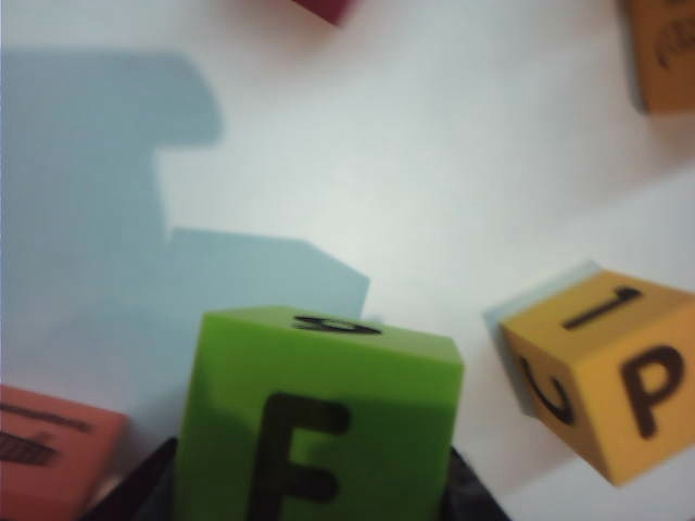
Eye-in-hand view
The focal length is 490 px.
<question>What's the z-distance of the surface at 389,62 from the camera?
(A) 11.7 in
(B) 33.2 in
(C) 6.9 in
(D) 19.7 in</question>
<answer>C</answer>
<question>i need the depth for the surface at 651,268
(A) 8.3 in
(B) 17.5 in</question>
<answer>A</answer>
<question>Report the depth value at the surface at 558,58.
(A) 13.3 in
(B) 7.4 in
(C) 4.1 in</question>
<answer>B</answer>
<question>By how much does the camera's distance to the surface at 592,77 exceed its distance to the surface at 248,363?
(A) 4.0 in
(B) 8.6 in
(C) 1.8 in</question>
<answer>A</answer>
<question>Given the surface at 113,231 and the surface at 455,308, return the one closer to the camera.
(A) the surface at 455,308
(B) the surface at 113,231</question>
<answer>B</answer>
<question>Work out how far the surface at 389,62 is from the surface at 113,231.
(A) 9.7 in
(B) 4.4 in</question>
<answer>B</answer>
